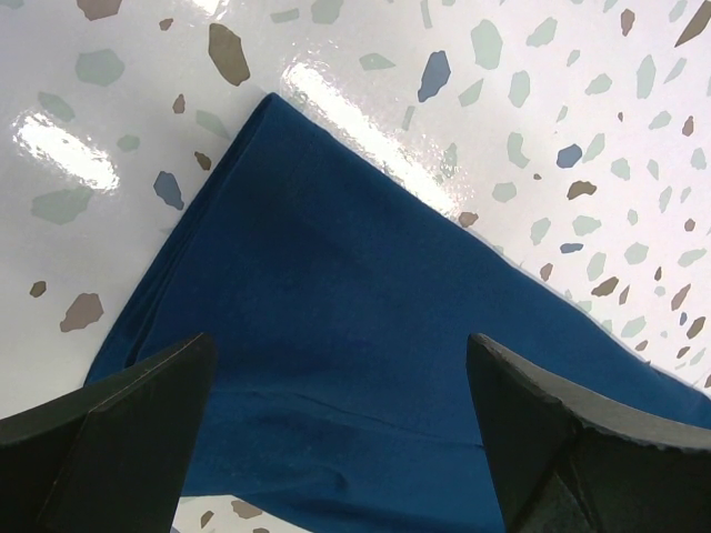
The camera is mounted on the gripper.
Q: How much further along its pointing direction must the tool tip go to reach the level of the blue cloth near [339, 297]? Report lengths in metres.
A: Looks like 0.048 metres.
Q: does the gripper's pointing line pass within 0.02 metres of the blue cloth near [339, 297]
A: no
